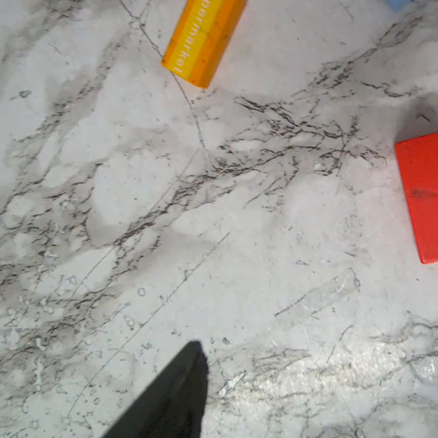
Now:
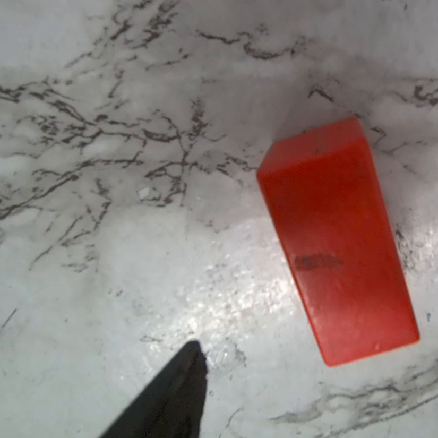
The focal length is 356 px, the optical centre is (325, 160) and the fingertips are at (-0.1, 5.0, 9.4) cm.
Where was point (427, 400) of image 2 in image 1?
out of view
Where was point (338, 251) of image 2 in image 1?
[435, 189]
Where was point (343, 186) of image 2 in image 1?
out of view
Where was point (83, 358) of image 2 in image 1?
[259, 272]
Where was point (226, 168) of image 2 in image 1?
[365, 155]
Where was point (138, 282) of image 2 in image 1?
[303, 222]
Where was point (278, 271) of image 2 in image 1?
[389, 223]
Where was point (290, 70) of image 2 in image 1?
[408, 103]
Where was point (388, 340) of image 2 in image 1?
out of view
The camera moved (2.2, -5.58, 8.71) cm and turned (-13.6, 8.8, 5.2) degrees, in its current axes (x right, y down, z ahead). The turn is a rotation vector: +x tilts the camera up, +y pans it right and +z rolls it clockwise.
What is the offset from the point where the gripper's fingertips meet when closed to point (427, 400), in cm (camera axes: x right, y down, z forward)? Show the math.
In image 1: out of view, so can't triangulate
Depth ≈ 14.7 cm
Right of the camera ≈ 4.2 cm
Down from the camera ≈ 9.3 cm
Offset = (right, down, depth) - fingertips = (4.2, 9.3, 14.7) - (-0.1, 5.0, 9.4) = (4.3, 4.3, 5.3) cm
Would the fingertips close on that exact spot? no
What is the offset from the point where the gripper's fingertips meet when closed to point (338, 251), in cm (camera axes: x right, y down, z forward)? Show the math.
In image 1: (435, 189)
Lens distortion: small
Without the rotation = (435, 189) rotated by (13.6, -8.8, -5.2) degrees = (376, 97)
Shift in y = 97 - 251 = -154 px
Pixels from centre = 97 - 160 = -63 px
Depth = (focal length * move down - pixels from centre * move ahead) / shift = (356 * (-5.58) - (-63) * 8.71) / (-154) = (-1986.48 - (-548.73)) / (-154) = -1437.75 / (-154) = 9.3 cm
Right of the camera ≈ 0.3 cm
Down from the camera ≈ 2.2 cm
Offset = (right, down, depth) - fingertips = (0.3, 2.2, 9.3) - (-0.1, 5.0, 9.4) = (0.4, -2.8, -0.1) cm
Would the fingertips close on that exact spot? no
